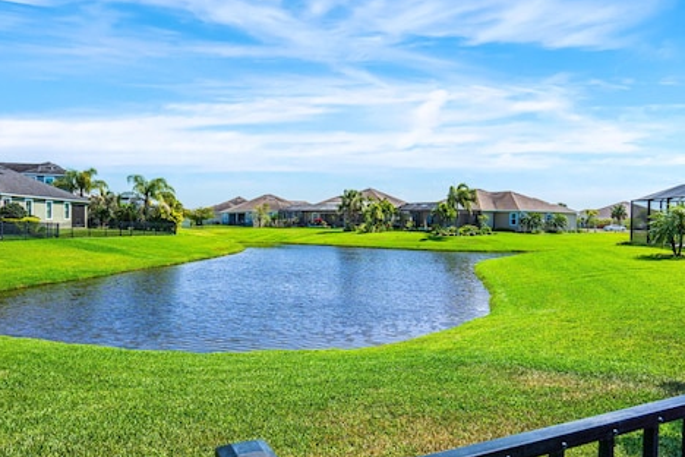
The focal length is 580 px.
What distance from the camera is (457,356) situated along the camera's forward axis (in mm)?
10450

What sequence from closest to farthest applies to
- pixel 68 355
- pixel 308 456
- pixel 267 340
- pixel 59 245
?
pixel 308 456 → pixel 68 355 → pixel 267 340 → pixel 59 245

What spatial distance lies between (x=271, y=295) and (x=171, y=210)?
1785 inches

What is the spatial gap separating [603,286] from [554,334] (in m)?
10.2

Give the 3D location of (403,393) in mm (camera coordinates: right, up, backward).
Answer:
(788, -2169, -7732)

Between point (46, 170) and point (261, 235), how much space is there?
1110 inches

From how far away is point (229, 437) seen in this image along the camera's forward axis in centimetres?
594

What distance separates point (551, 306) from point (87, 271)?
2223 cm

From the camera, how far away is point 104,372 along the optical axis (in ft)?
28.9

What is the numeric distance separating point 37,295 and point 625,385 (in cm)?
2107

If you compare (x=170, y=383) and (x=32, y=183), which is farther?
(x=32, y=183)

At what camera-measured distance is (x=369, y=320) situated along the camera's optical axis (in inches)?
724

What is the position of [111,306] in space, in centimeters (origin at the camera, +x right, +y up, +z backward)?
(-801, -273, -1968)

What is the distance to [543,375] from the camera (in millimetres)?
8758

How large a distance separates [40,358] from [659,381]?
9.61 m

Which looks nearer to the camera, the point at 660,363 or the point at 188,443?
the point at 188,443

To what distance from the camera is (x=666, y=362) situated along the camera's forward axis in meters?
9.56

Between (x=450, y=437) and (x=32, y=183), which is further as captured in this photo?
(x=32, y=183)

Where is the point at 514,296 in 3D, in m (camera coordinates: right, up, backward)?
(6.38, -2.55, -22.32)

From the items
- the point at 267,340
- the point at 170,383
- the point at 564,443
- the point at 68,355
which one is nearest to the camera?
the point at 564,443

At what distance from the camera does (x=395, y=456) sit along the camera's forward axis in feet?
18.4

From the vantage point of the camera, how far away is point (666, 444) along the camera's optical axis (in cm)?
584

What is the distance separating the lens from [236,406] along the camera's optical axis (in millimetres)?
6978
